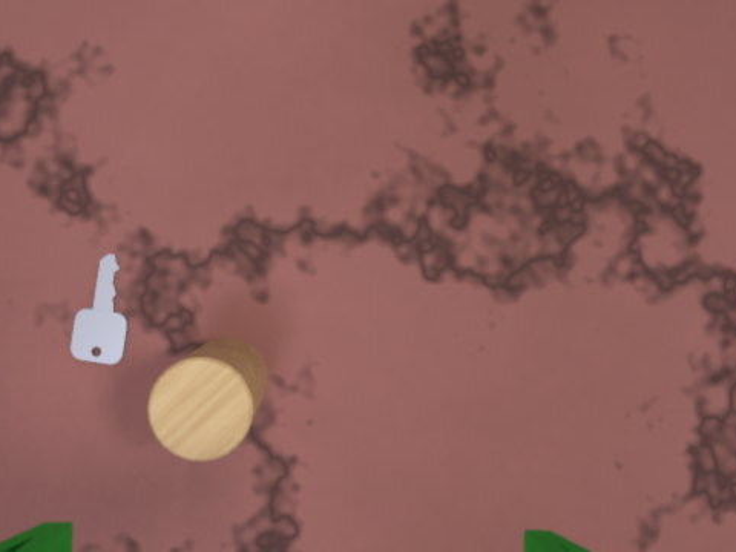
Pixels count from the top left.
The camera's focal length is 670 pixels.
### Which one is deeper in the image, the point at (74, 347) or the cylinder at (207, 399)?
point at (74, 347)

### how far is the key at (101, 321) from the cylinder at (207, 399) in real life
In cm, please. Just the number.
8.2

### What distance separates the point at (301, 318) from the camera (cm)? Just the number.
27.5

### Check: the point at (31, 161) nearer than 60 cm to camera? True or false?
True

### How far does the key at (101, 321) lie from the point of view of this shot (cm)? Just the number.
26.6

### Say how far the point at (506, 37) is from the point at (39, 453). In cm, please. Just the number.
25.6

### Need depth of the point at (39, 453) from the camera. In cm, please. Just the number.
26.7

